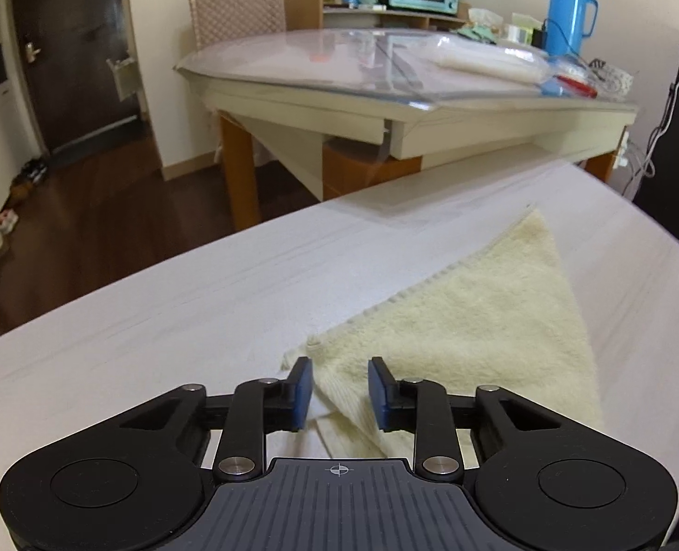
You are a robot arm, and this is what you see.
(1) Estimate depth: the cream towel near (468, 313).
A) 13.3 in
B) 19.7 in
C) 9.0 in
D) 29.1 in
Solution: C
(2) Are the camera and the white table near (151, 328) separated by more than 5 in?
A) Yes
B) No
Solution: A
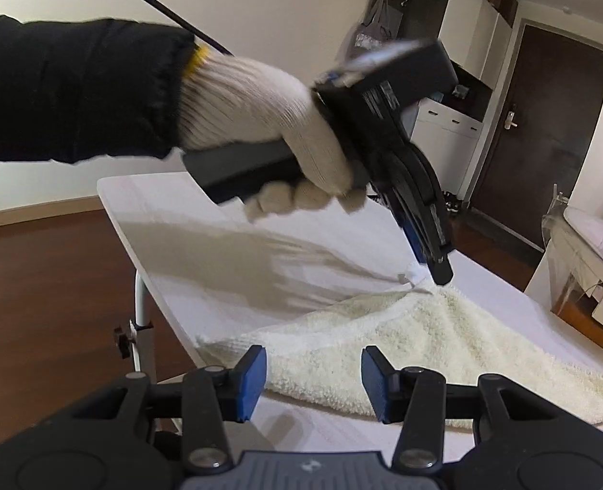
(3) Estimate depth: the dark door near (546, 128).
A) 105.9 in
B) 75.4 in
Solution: A
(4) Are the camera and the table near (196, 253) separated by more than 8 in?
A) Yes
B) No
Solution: A
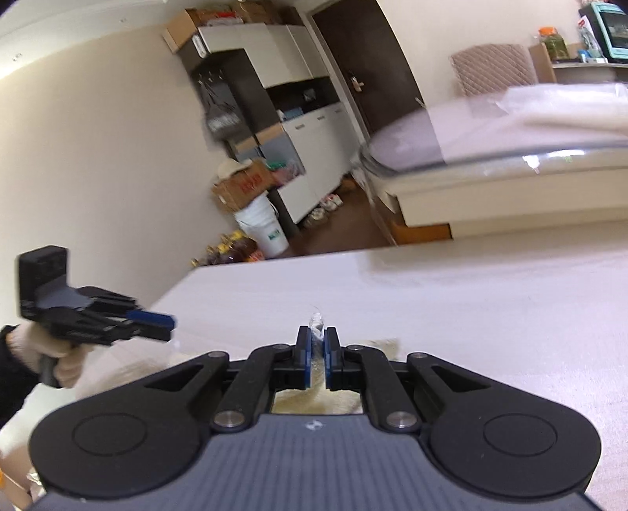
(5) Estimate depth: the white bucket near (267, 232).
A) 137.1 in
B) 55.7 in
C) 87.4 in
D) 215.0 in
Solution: C
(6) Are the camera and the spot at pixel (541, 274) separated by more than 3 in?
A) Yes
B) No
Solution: A
